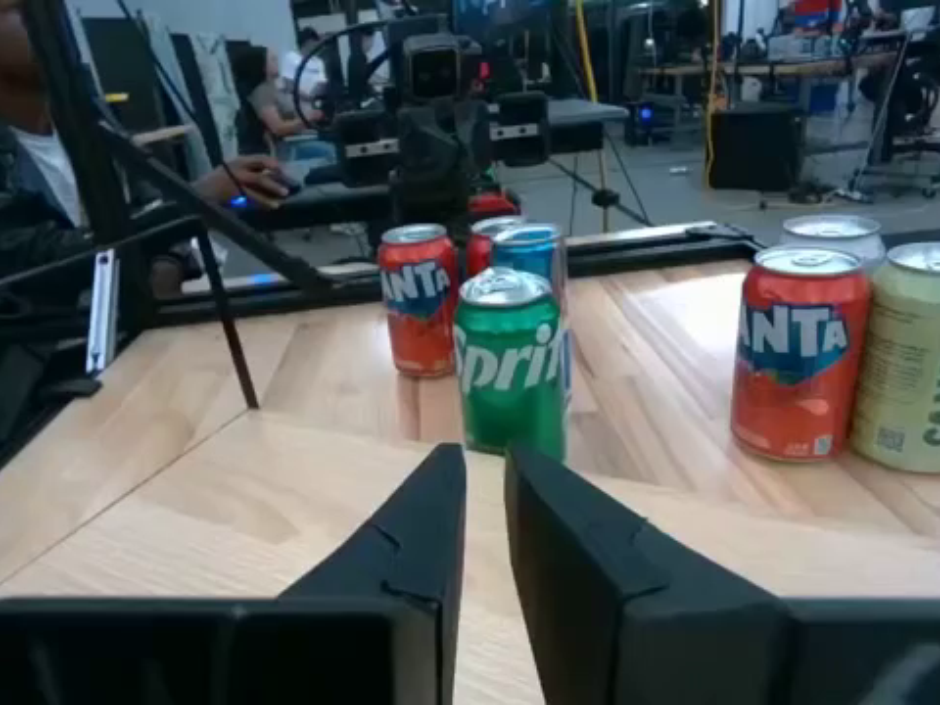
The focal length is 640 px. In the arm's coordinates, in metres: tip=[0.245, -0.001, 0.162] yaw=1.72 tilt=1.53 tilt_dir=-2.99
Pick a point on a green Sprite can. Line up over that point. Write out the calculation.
Green Sprite can: pixel (512, 363)
Where the gripper would land: below the picture
Error right in the picture ~ 0.025 m
Error up in the picture ~ 0.223 m
Picture right, in the arm's axes = (cos(yaw), sin(yaw)) = (cos(1.72), sin(1.72)) = (-0.149, 0.989)
Picture up, in the arm's axes = (-sin(yaw), cos(yaw)) = (-0.989, -0.149)
Move = error right * picture right + error up * picture up = 0.025 * (-0.149, 0.989) + 0.223 * (-0.989, -0.149) = (-0.224, -0.009) m
New position = tip + move = (0.245, -0.001) + (-0.224, -0.009) = (0.021, -0.010) m
Distance to move = sqrt((-0.224)**2 + (-0.009)**2) = 0.224 m
Lined up before the move (within 0.02 m)? 0.224 >= 0.02, so no
